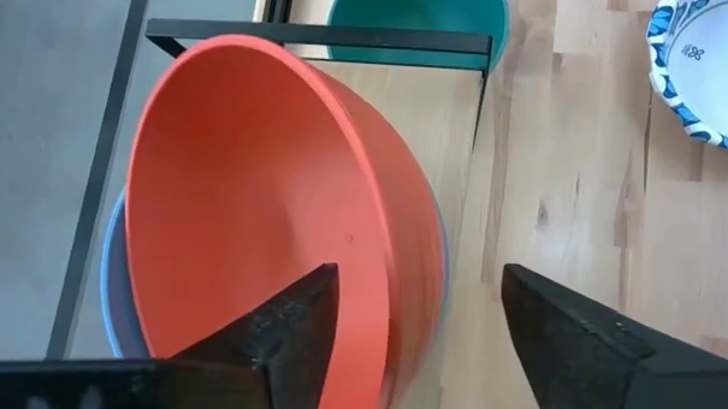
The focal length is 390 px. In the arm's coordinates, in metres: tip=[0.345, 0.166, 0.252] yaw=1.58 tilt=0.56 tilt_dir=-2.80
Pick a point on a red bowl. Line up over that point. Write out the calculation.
Red bowl: at (264, 196)
Where the gripper would land: (455, 281)
Gap right in the picture ≈ -0.084 m
Gap up in the picture ≈ 0.041 m
Picture right, in the arm's axes = (cos(yaw), sin(yaw)) = (cos(1.58), sin(1.58)) = (-0.009, 1.000)
Picture up, in the arm's axes = (-sin(yaw), cos(yaw)) = (-1.000, -0.009)
Move = gap right × picture right + gap up × picture up = -0.084 × (-0.009, 1.000) + 0.041 × (-1.000, -0.009) = (-0.040, -0.084) m
Target = tip + move = (0.345, 0.166) + (-0.040, -0.084) = (0.305, 0.082) m
Distance to move = √((-0.040)² + (-0.084)²) = 0.093 m
Lined up before moving (within 0.02 m)? 0.093 ≥ 0.02, so no
